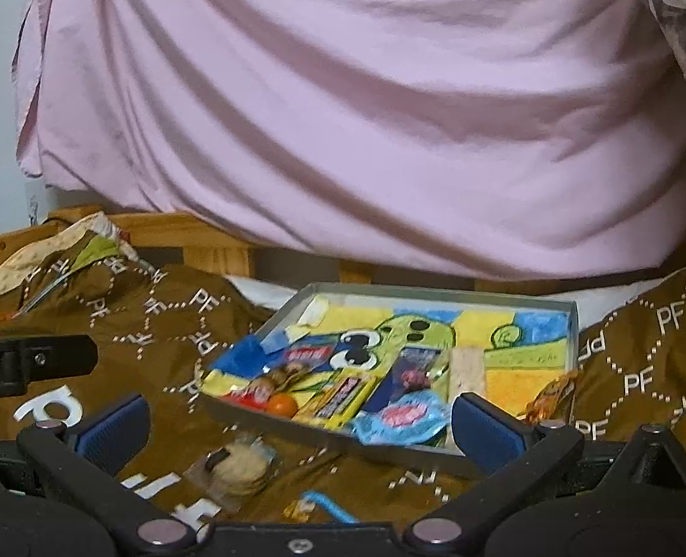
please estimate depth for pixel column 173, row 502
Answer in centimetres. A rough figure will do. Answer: approx. 33 centimetres
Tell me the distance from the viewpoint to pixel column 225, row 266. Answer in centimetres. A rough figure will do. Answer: approx. 70 centimetres
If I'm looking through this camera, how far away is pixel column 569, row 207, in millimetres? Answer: approx. 531 millimetres
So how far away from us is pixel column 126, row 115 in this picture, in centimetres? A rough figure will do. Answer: approx. 70 centimetres
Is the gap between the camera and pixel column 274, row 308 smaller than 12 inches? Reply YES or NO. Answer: NO
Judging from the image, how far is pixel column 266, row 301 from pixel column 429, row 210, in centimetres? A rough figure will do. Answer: approx. 25 centimetres
